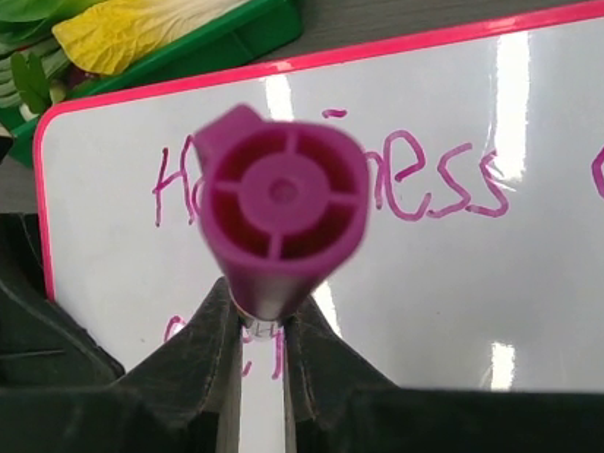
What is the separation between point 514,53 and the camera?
0.633 feet

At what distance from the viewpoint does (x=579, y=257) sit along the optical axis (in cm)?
18.9

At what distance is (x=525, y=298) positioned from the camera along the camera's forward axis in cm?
19.9

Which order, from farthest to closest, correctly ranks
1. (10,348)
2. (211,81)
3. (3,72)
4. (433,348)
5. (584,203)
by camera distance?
(3,72) → (10,348) → (211,81) → (433,348) → (584,203)

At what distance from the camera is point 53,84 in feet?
1.83

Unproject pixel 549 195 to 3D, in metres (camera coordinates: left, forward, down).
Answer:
(-0.081, 0.192, -0.010)

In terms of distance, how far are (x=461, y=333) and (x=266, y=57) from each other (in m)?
0.39

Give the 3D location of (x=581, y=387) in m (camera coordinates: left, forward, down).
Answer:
(-0.092, 0.193, 0.054)

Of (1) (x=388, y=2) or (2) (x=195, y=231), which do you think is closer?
(2) (x=195, y=231)

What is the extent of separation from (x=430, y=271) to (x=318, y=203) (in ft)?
0.56

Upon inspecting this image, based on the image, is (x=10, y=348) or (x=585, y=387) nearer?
(x=585, y=387)

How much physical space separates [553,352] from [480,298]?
29mm

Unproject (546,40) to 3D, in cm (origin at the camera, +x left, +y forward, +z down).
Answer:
(-7.9, 18.8, -6.0)

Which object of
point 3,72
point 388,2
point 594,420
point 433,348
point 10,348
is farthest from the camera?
point 3,72

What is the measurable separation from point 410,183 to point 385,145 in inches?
0.68

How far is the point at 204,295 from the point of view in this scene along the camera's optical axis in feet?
0.88

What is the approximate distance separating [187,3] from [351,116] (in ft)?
1.12

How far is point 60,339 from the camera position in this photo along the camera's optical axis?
297 millimetres

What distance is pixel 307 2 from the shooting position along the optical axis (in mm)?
548

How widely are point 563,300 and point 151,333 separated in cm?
18.9

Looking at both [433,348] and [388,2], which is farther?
[388,2]

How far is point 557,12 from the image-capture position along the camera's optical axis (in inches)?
7.33

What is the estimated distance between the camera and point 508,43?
0.636ft
